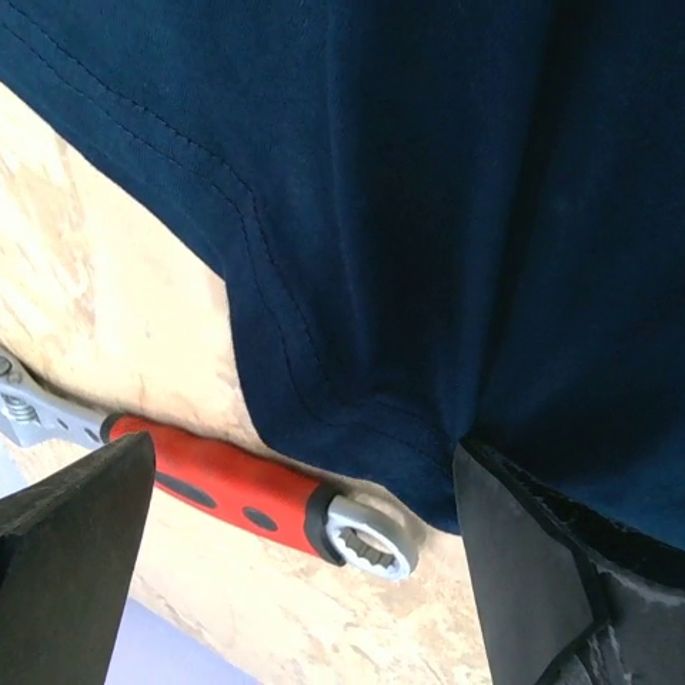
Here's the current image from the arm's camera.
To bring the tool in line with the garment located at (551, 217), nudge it right.
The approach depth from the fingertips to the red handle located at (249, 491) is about 1.9 centimetres.
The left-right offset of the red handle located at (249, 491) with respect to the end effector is 2.1 centimetres left.
